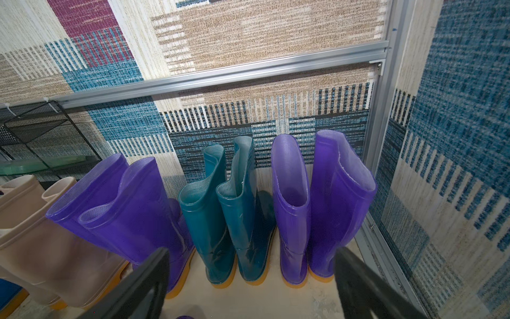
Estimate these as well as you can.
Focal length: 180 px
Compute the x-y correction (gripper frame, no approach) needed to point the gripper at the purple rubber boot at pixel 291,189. 0.051 metres to the right, 0.055 metres down
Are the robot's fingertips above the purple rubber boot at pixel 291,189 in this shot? No
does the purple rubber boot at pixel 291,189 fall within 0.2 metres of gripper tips Yes
